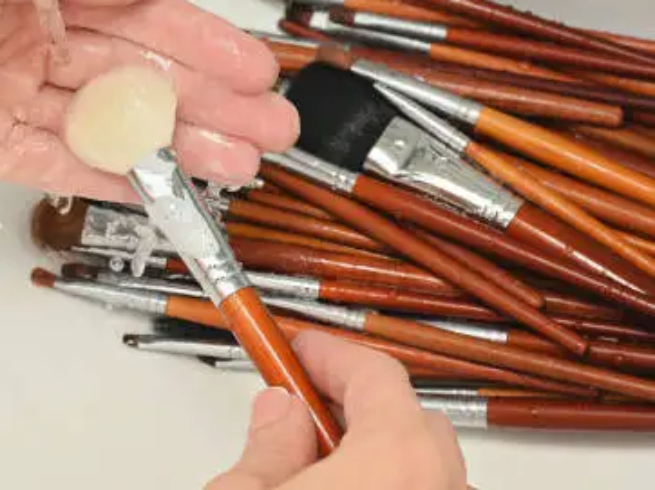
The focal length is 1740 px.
How much jaw opening does the metal ferrule at (187, 225) require? Answer: 14 mm
I want to know how far the makeup brush at (294, 329) is from the camera. Answer: 523 mm
Is the metal ferrule at (187, 225) the larger one, or is the makeup brush at (294, 329)? Answer: the makeup brush
What's the distance from my viewpoint to the metal ferrule at (187, 225)? Answer: 486 mm
